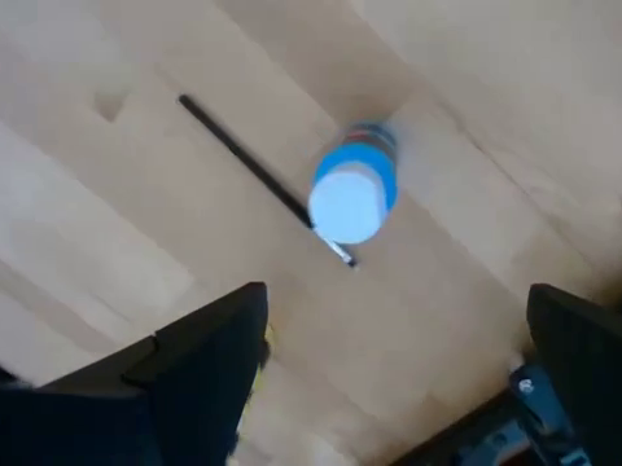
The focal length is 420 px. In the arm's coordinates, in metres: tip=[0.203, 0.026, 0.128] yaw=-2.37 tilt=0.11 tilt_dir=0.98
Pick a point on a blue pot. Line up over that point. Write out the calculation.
Blue pot: pixel (353, 192)
Going straight down, the gripper lands at: (409, 169)
Error right in the image ≈ -0.019 m
Error up in the image ≈ 0.016 m, after correcting for the viewing angle (in raw pixels, the point is below the landing spot)
Image right, in the arm's axes = (cos(yaw), sin(yaw)) = (cos(-2.37), sin(-2.37)) = (-0.717, -0.697)
Image up, in the arm's axes = (-sin(yaw), cos(yaw)) = (0.697, -0.717)
Move = error right × image right + error up × image up = -0.019 × (-0.717, -0.697) + 0.016 × (0.697, -0.717) = (0.025, 0.002) m
New position = tip + move = (0.203, 0.026) + (0.025, 0.002) = (0.228, 0.028) m
Length of the move = √(0.025² + 0.002²) = 0.025 m
Lined up before the move (within 0.02 m)? 0.025 ≥ 0.02, so no
